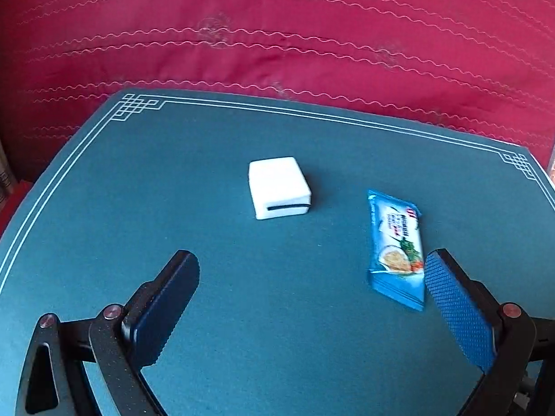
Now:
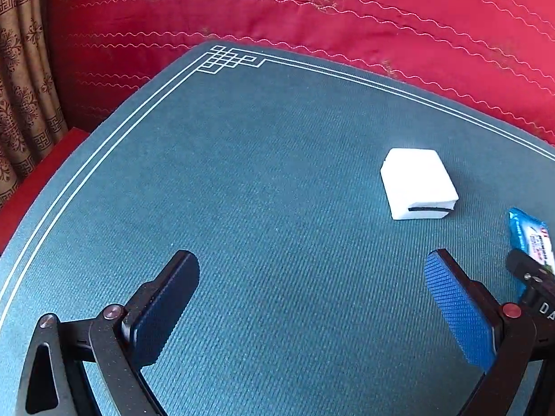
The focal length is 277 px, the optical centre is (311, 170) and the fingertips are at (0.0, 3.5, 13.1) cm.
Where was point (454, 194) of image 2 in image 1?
[306, 190]
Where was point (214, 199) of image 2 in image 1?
[123, 221]
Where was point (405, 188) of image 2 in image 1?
[263, 192]
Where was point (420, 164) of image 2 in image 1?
[277, 170]
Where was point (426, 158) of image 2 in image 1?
[283, 164]
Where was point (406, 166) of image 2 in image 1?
[266, 173]
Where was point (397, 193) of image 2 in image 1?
[257, 197]
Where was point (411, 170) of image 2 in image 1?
[270, 176]
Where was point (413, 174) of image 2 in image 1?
[271, 179]
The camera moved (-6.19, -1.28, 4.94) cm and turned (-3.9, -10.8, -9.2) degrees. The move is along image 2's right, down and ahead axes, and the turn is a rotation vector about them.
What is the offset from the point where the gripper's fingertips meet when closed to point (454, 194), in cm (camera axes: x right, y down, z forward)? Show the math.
Same point in image 1: (306, 190)
Lens distortion: too large to triangulate
Estimated depth ≈ 17.9 cm
Right of the camera ≈ 10.2 cm
Down from the camera ≈ 1.7 cm
Offset = (right, down, depth) − fingertips = (10.2, 1.7, 17.9) − (0.0, 3.5, 13.1) = (10.2, -1.8, 4.8) cm
Between the fingers? no
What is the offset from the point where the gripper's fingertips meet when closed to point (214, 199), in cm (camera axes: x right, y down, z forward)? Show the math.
Same point in image 1: (123, 221)
Lens distortion: too large to triangulate
Estimated depth ≈ 17.8 cm
Right of the camera ≈ -6.5 cm
Down from the camera ≈ 2.0 cm
Offset = (right, down, depth) − fingertips = (-6.5, 2.0, 17.8) − (0.0, 3.5, 13.1) = (-6.5, -1.5, 4.7) cm
Between the fingers? no
